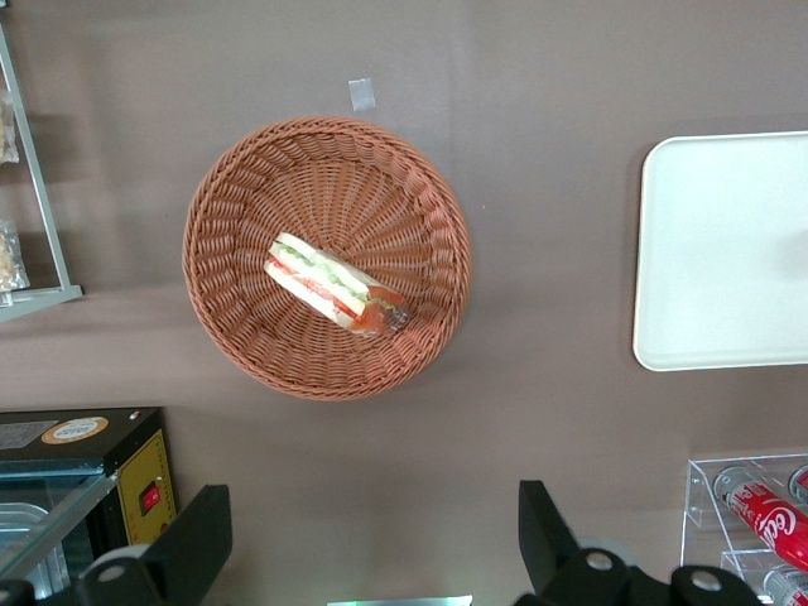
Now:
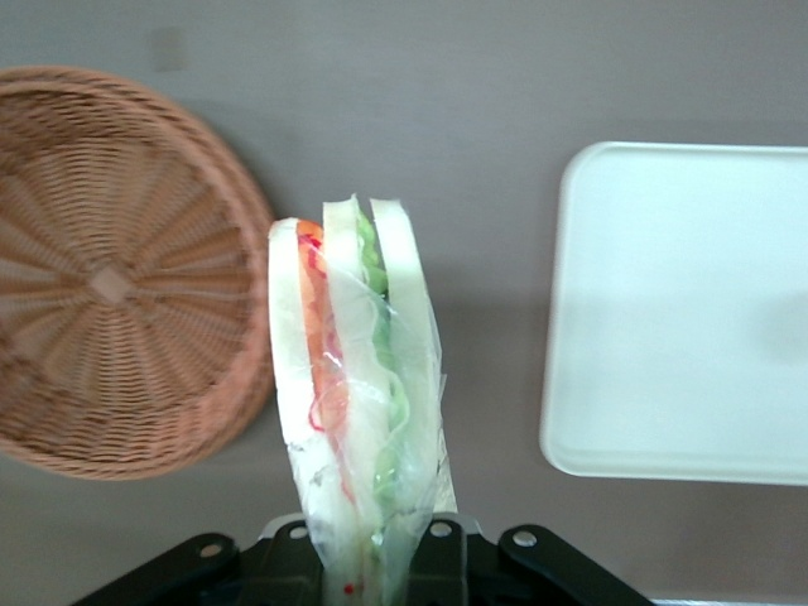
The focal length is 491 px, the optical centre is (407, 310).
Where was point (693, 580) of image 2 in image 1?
[741, 442]
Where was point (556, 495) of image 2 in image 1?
[643, 389]
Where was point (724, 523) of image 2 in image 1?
[761, 398]
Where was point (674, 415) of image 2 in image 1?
[723, 324]
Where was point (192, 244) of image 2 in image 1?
[387, 229]
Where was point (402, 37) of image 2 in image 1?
[528, 75]
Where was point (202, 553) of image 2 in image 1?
on the gripper
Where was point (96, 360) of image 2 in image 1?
[316, 319]
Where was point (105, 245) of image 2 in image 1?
[325, 235]
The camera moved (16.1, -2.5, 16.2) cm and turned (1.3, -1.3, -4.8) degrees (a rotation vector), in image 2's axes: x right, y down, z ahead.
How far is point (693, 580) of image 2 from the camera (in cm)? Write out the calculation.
Match in image 1: (741, 442)
Lens distortion: small
With the camera's turn undone = (741, 442) rotated by (-1.3, 1.3, 4.8) degrees = (747, 485)
Shift in y = 485 - 580 = -95 px
Pixels from centre = 485 - 310 = 175 px
Depth = (focal length * move down - pixels from centre * move ahead) / shift = (491 * (-2.5) - 175 * 16.2) / (-95) = (-1227.5 - 2835) / (-95) = -4062.5 / (-95) = 42.8 cm
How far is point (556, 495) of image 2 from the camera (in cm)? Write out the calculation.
Match in image 1: (643, 389)
Lens distortion: small
With the camera's turn undone = (643, 389) rotated by (-1.3, 1.3, 4.8) degrees = (650, 422)
Shift in x = 650 - 556 = 94 px
Pixels from centre = 650 - 407 = 243 px
Depth = (focal length * move right - pixels from centre * move ahead) / shift = (491 * 16.1 - 243 * 16.2) / 94 = (7905.1 - 3936.6) / 94 = 3968.5 / 94 = 42.2 cm
